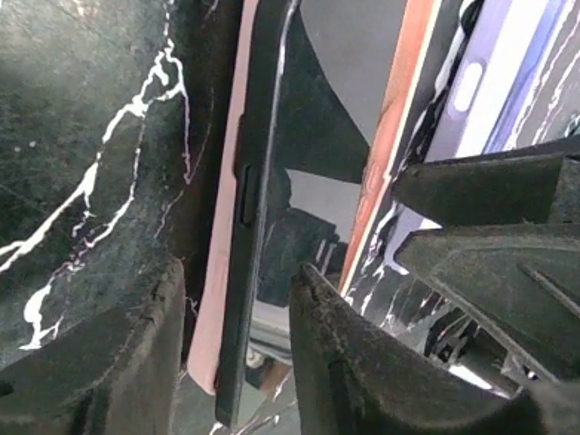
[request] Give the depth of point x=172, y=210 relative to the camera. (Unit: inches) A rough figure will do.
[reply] 6 inches
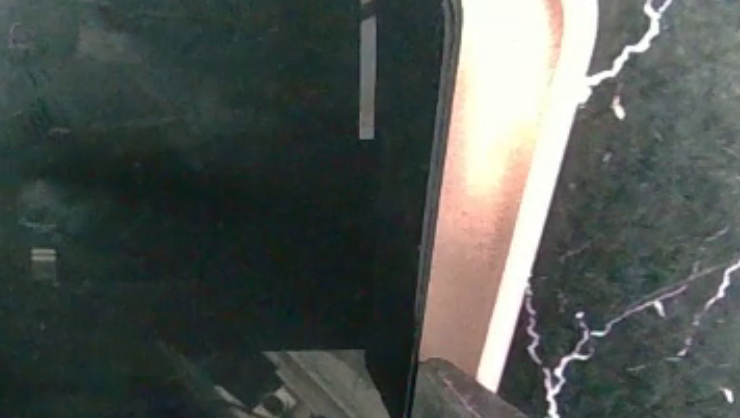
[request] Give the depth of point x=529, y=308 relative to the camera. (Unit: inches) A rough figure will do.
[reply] 6 inches
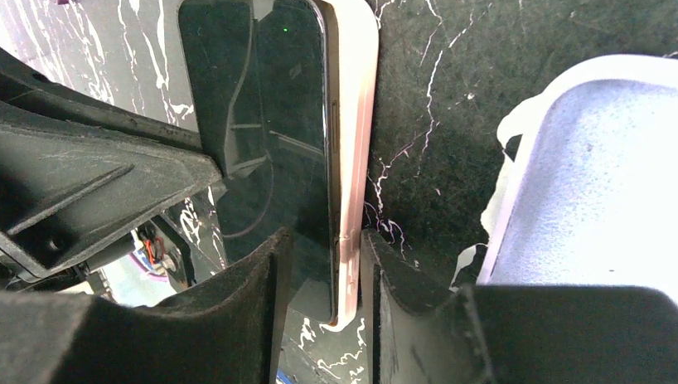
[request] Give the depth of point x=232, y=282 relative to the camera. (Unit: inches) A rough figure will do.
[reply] 3 inches
